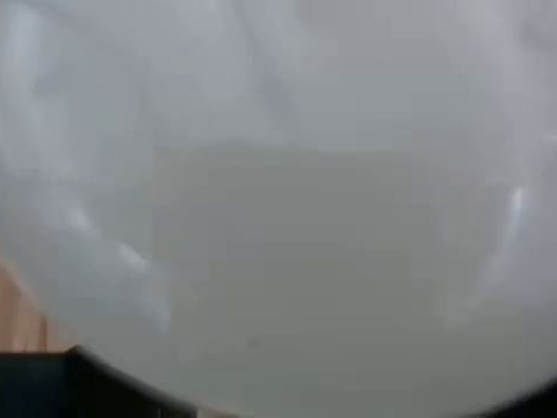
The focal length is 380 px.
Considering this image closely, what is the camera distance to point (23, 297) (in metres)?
0.199

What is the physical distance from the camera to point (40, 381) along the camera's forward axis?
0.033m

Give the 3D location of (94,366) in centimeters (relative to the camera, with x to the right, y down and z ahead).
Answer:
(-2.0, 1.7, 3.8)

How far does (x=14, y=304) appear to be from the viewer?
0.644ft

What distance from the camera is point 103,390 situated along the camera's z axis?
0.126 ft

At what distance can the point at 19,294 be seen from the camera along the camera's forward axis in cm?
20.0

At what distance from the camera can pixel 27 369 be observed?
0.107ft

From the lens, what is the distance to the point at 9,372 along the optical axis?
33 millimetres

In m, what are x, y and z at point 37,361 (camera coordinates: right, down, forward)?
(-0.022, 0.014, 0.032)

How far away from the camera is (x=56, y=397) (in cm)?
3.4

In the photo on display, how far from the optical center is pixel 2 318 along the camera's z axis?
191mm
